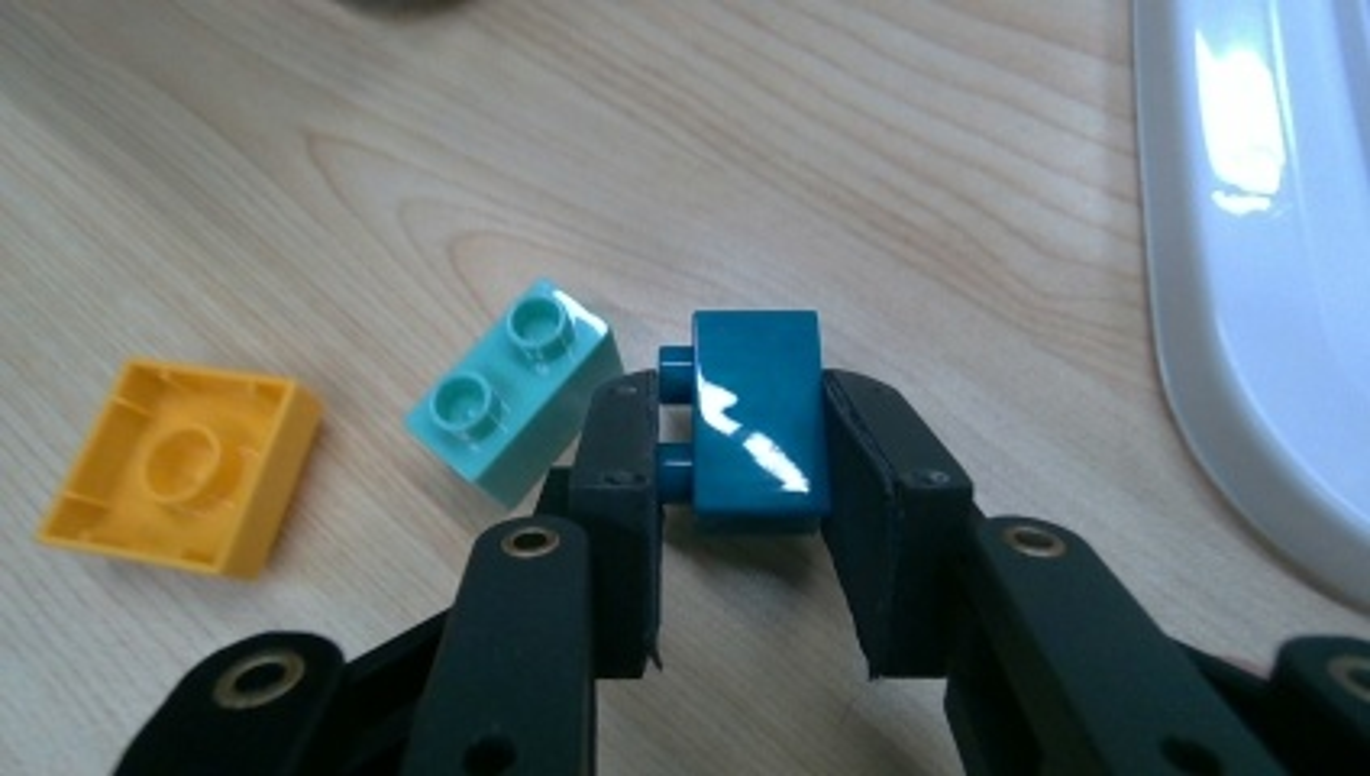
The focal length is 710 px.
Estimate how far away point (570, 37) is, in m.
0.16
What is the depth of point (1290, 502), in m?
0.10
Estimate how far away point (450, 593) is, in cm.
11.2
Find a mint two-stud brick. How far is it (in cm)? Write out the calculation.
Location: (508, 389)
Opposite edges: (453, 470), (587, 312)
Span in the image = √((587 − 453)² + (470 − 312)²) = 207 px
Actual span ≈ 3.1 cm
Depth = focal length × actual span / span in the image = 710 × 3.1 / 207 = 10.6 cm
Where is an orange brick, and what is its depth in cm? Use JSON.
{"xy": [179, 467], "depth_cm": 11.5}
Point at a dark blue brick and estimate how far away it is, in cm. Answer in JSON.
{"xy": [751, 425], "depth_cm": 9.0}
